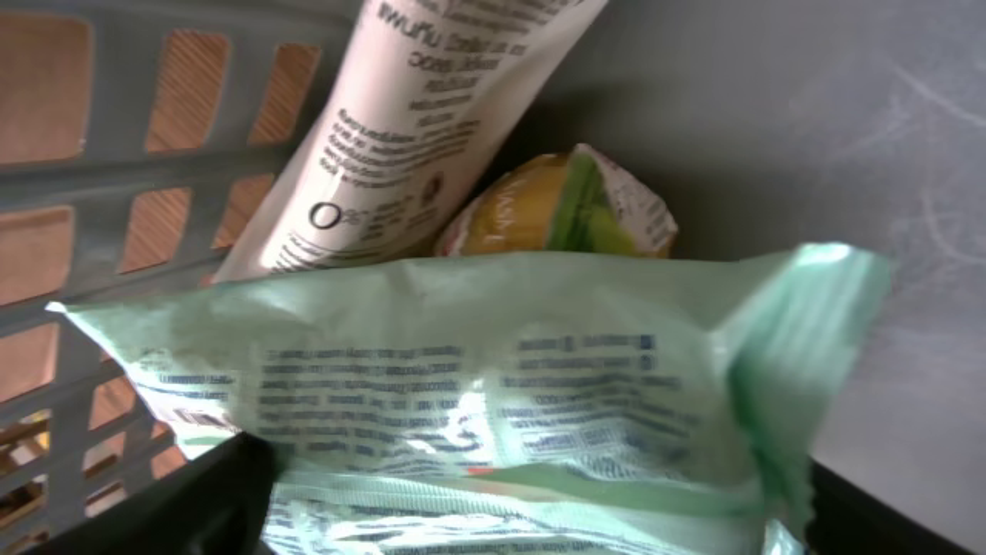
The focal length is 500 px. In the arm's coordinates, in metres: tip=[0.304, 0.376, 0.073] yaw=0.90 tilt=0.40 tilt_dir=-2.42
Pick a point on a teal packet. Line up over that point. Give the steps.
Teal packet: at (590, 386)
Where the gripper would land: (491, 456)
Gap right in the picture ≈ 0.020 m
Gap up in the picture ≈ 0.031 m
Picture right, in the arm's axes = (cos(yaw), sin(yaw)) = (cos(0.90), sin(0.90)) = (0.622, 0.783)
Picture up, in the arm's axes = (-sin(yaw), cos(yaw)) = (-0.783, 0.622)
Move = gap right * picture right + gap up * picture up = 0.020 * (0.622, 0.783) + 0.031 * (-0.783, 0.622) = (-0.012, 0.035) m
New position = tip + move = (0.304, 0.376) + (-0.012, 0.035) = (0.292, 0.411) m
Length of the move = sqrt((-0.012)^2 + 0.035^2) = 0.037 m
Lined up before the move (within 0.02 m)? 0.037 >= 0.02, so no
